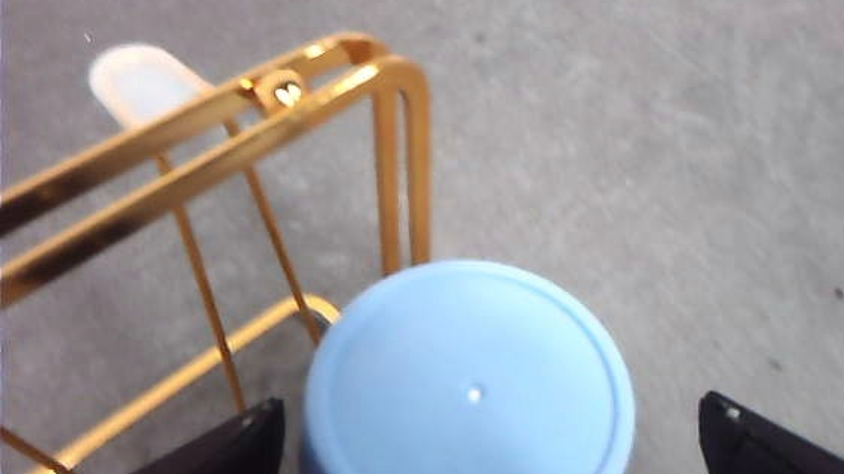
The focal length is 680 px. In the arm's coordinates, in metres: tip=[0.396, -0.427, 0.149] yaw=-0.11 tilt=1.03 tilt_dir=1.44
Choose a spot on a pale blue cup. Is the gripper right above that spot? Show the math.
Pale blue cup: at (470, 408)
Going straight down, the gripper lands at: (492, 418)
Error right in the picture: about -0.004 m
Error up in the picture: about -0.008 m
Picture right, in the arm's axes = (cos(yaw), sin(yaw)) = (cos(-0.11), sin(-0.11)) = (0.994, -0.110)
Picture up, in the arm's axes = (-sin(yaw), cos(yaw)) = (0.110, 0.994)
Move = error right * picture right + error up * picture up = -0.004 * (0.994, -0.110) + (-0.008) * (0.110, 0.994) = (-0.005, -0.008) m
New position = tip + move = (0.396, -0.427) + (-0.005, -0.008) = (0.391, -0.435) m
Distance to move = sqrt((-0.005)^2 + (-0.008)^2) = 0.009 m
Lined up (within 0.02 m)? 0.009 < 0.02, so yes
